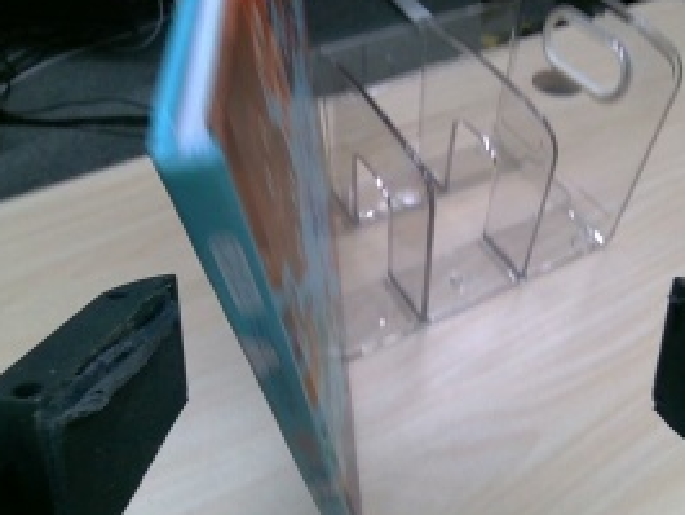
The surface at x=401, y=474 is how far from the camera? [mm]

Approximately 301 mm

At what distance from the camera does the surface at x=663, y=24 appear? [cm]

Approximately 60.8 cm

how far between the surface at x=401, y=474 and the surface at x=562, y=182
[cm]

Approximately 25.6 cm

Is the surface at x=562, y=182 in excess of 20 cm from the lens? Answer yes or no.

Yes

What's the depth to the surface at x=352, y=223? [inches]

Approximately 16.9 in

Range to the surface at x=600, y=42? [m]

Approximately 0.349 m

